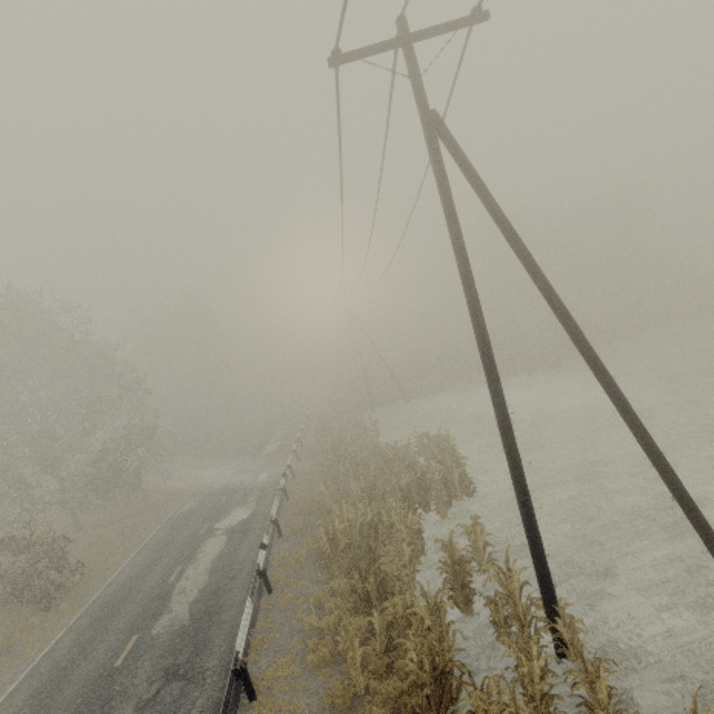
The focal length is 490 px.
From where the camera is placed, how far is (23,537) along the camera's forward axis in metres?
19.7

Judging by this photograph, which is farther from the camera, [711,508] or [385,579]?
[711,508]

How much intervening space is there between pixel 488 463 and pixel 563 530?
8846 mm

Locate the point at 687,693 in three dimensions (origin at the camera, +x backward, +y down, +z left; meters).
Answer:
(-8.24, 5.71, -5.56)

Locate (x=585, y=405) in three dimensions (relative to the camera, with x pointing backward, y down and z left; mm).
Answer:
(-29603, 2985, -13403)

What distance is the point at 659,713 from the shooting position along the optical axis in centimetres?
799

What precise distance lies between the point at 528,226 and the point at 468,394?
2712 centimetres

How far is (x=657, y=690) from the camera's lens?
845 cm

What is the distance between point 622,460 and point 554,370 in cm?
2538

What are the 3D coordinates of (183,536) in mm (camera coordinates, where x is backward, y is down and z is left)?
(-23515, 8946, 8626)

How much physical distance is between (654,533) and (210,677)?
12.3 metres

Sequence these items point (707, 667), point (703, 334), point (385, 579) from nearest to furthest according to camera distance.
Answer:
point (707, 667), point (385, 579), point (703, 334)

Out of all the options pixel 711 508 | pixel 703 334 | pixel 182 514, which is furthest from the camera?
pixel 703 334

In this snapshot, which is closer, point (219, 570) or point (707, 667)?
point (707, 667)

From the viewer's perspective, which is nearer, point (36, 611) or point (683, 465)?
point (683, 465)

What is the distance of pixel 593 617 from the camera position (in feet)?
35.3

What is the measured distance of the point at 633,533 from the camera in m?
13.9

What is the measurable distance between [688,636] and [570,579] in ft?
10.1

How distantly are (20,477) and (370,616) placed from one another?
965 inches

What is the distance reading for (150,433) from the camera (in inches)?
1328

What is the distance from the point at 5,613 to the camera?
65.2 feet
